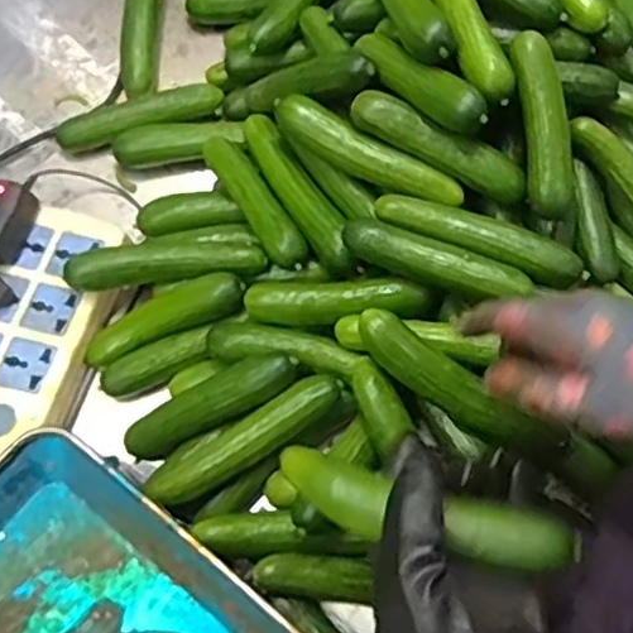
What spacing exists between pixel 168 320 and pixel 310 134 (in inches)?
6.54

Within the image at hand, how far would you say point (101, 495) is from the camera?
0.43 meters

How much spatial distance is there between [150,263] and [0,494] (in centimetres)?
17.2

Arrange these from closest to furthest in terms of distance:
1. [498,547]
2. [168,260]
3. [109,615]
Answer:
[498,547]
[109,615]
[168,260]

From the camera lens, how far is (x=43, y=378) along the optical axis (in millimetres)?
538

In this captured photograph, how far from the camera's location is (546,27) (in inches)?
19.18

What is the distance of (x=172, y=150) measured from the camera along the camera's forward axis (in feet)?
1.94

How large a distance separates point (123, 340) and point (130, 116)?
0.606 ft

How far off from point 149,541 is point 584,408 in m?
0.24

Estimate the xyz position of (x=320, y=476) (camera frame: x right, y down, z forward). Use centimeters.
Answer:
(0.3, 8.5, 41.1)

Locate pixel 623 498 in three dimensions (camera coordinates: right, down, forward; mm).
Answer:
(200, 118, 477)

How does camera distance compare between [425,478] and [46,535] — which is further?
[46,535]

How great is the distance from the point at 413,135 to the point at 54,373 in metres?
0.29

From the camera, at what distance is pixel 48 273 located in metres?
0.56

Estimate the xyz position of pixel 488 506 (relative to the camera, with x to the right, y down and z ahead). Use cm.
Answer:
(8.9, 9.7, 38.6)

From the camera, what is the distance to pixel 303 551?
1.589 feet

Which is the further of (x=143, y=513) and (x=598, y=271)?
(x=598, y=271)

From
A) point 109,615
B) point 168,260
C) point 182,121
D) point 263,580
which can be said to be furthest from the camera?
point 182,121

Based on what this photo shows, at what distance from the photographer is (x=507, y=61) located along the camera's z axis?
1.539 feet

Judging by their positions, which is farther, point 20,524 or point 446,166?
point 446,166

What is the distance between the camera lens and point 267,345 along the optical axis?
504 mm

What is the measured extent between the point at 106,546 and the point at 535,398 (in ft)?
0.80

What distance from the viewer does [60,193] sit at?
24.20 inches
